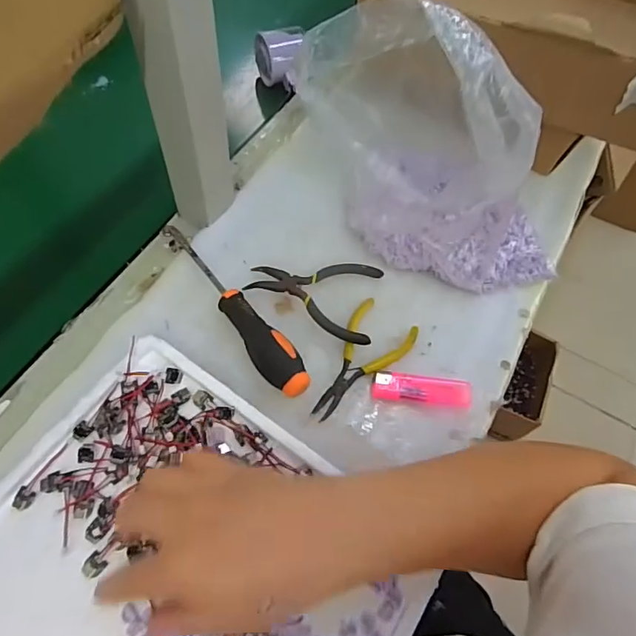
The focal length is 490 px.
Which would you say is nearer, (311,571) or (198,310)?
(311,571)

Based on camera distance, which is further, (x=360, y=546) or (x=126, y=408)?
(x=126, y=408)

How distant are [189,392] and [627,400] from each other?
120.3cm

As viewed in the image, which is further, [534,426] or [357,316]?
[534,426]

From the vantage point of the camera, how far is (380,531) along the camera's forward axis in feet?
0.932

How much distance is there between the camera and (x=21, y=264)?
431 millimetres

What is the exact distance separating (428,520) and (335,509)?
0.175 feet

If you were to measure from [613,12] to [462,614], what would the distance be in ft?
2.221

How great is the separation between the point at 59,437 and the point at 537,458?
1.059 feet

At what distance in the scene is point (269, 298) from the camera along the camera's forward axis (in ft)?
1.419

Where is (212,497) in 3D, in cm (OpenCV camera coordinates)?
(-5.6, 9.5, 26.4)

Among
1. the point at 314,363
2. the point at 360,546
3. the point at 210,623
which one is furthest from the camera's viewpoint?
the point at 314,363

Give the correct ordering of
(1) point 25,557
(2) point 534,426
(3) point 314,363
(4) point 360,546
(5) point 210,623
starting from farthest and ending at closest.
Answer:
(2) point 534,426
(3) point 314,363
(1) point 25,557
(4) point 360,546
(5) point 210,623

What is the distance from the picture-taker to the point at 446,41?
0.282m

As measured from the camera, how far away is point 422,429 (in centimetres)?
39.4

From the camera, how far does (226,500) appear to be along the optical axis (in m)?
0.267

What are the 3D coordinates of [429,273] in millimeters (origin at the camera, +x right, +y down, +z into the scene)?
(102, -41, 450)

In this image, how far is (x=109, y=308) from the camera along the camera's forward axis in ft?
1.399

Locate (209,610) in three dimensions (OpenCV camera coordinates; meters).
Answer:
(-0.054, 0.145, 0.253)

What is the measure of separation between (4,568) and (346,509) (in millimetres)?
224

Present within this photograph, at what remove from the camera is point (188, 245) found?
1.461 ft

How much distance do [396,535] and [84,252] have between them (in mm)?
376

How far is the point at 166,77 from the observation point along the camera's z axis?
0.326 meters
